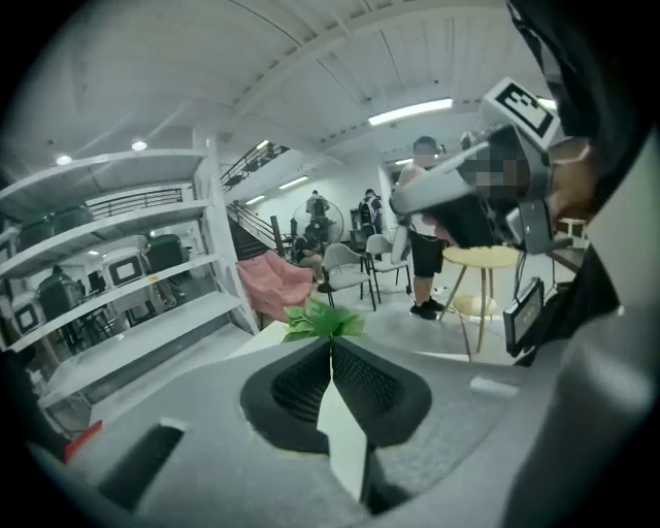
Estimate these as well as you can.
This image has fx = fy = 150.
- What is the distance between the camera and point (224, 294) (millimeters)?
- It's about 1394 millimeters away.
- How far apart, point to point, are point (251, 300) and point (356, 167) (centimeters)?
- 439.9 centimeters or so.
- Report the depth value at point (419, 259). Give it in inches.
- About 51.5 inches from the camera.
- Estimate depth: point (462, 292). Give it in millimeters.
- It's 1634 millimeters away.
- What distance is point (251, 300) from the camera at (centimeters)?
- That's 156.3 centimeters.
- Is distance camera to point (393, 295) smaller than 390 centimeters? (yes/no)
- Yes
